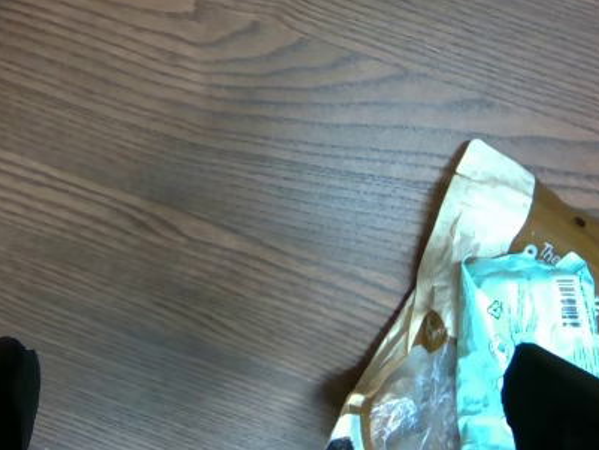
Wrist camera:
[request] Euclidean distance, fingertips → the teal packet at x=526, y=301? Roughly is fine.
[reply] About 0.19 metres from the teal packet at x=526, y=301.
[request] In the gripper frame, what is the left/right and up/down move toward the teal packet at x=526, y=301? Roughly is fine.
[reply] You'd move 0.13 metres to the right and 0.08 metres down.
